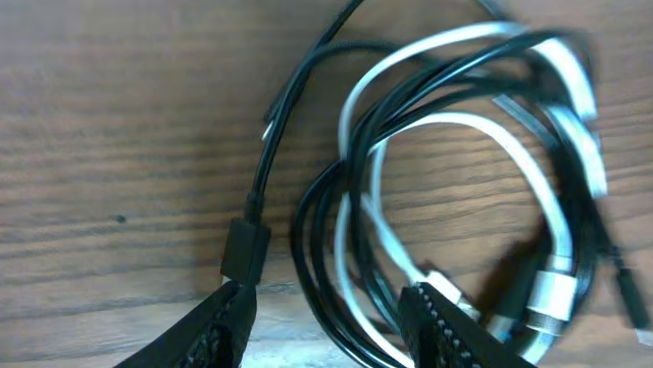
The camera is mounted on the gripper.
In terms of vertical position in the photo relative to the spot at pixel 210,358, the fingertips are further up.
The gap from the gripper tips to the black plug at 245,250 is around 3.7 cm.
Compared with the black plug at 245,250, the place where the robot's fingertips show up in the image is lower.
